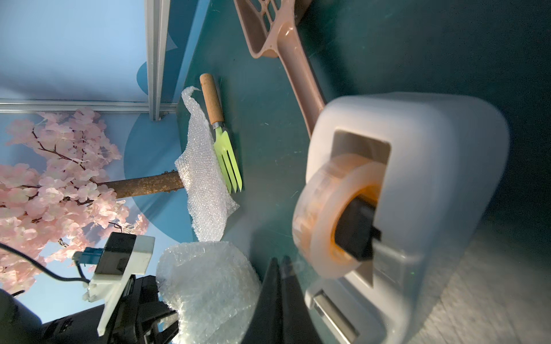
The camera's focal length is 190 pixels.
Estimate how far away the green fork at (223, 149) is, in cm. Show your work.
Physical span ≈ 18.6 cm
Edges: (202, 74), (235, 192)
Span in the image = √((235 - 202)² + (192 - 74)²) = 123 px
Distance = focal length · physical span / span in the image = 190 · 18.6 / 123 = 28.7 cm
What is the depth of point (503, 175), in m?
0.07
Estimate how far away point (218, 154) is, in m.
0.33
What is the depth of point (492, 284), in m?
0.08
